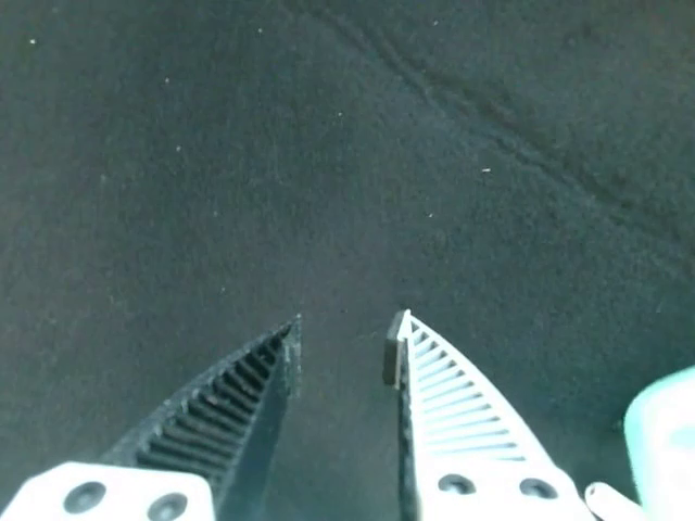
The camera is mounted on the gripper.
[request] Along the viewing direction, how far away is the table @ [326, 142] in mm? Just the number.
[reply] 188
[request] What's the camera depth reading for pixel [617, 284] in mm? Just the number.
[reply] 186
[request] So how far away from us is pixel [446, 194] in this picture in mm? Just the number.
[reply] 187
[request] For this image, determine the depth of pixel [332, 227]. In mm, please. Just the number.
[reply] 188
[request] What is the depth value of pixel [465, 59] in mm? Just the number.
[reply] 187
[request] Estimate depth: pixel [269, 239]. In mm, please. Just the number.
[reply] 188
